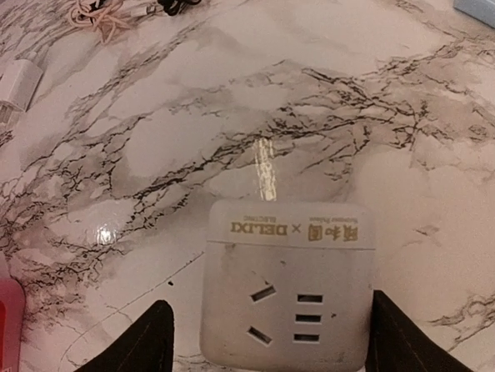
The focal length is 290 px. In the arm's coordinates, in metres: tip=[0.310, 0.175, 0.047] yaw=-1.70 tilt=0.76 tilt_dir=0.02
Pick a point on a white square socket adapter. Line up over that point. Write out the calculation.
White square socket adapter: pixel (287, 301)
Where the gripper would land: (263, 315)
Error right in the image ≈ 0.009 m
Error up in the image ≈ 0.007 m
Image right, in the arm's axes = (cos(yaw), sin(yaw)) = (cos(-1.70), sin(-1.70)) = (-0.129, -0.992)
Image up, in the arm's axes = (-sin(yaw), cos(yaw)) = (0.992, -0.129)
Move = error right * image right + error up * image up = 0.009 * (-0.129, -0.992) + 0.007 * (0.992, -0.129) = (0.006, -0.010) m
Goal = tip + move = (0.310, 0.175) + (0.006, -0.010) = (0.316, 0.165) m
Length of the move = sqrt(0.006^2 + (-0.010)^2) = 0.012 m
Already lined up (within 0.02 m)? 0.012 < 0.02, so yes
